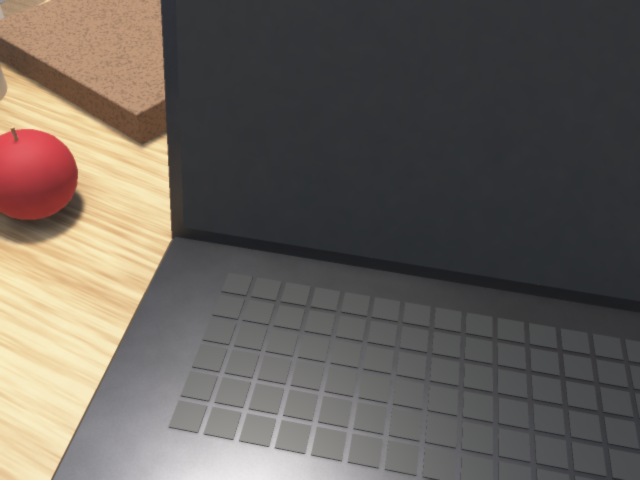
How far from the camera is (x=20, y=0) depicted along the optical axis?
2.348 m

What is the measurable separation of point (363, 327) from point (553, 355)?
11.2 centimetres

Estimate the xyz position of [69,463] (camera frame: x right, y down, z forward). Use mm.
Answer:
(-125, 111, 321)

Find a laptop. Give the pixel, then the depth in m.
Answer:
[387, 248], 0.412 m

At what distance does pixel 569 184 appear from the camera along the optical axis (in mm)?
370

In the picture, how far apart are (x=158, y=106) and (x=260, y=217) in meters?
0.167

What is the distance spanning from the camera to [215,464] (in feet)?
1.062

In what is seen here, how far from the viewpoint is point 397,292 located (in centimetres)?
40.9

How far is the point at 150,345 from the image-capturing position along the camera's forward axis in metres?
0.373

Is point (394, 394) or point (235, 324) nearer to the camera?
point (394, 394)

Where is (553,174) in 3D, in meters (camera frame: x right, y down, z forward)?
(0.134, -0.037, 0.368)

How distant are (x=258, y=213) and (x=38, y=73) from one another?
11.61 inches

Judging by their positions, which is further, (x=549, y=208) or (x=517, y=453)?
(x=549, y=208)

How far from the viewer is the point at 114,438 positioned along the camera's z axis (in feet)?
1.088

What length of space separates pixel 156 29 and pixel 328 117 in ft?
1.003

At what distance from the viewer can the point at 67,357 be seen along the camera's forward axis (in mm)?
379

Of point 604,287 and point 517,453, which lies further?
point 604,287

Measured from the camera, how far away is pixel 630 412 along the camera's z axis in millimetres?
353
